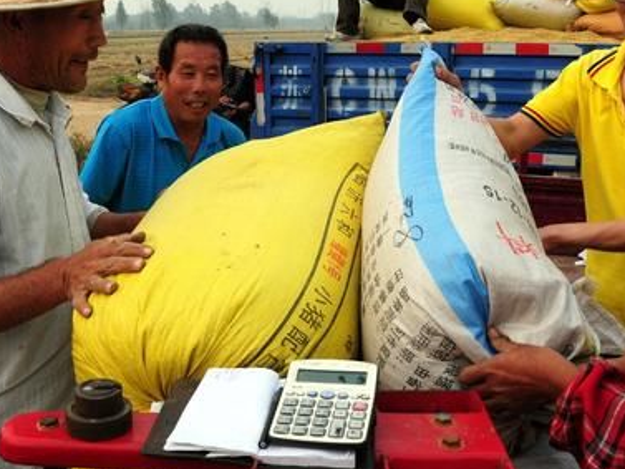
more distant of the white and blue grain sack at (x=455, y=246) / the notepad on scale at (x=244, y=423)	white and blue grain sack
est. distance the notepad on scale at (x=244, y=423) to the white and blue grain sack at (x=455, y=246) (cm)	48.0
